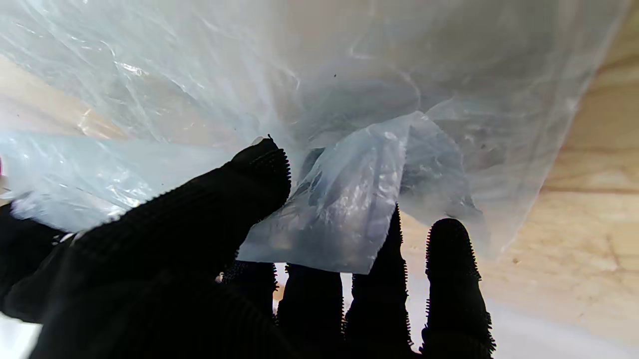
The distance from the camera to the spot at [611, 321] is 23.4 centimetres.
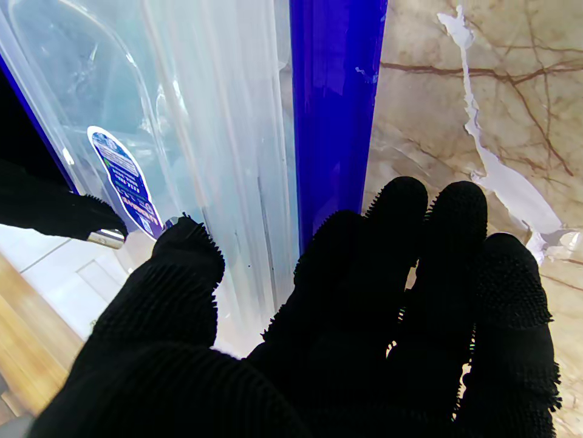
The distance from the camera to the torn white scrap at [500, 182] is 11.1 centimetres.
